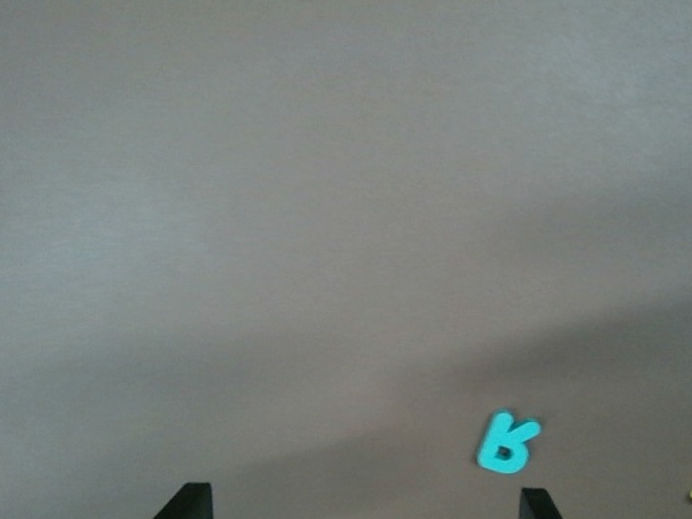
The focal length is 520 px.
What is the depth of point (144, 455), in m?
0.298
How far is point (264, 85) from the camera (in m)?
0.259
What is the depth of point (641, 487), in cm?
30.0
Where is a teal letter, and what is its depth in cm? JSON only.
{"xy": [504, 452], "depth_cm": 29.6}
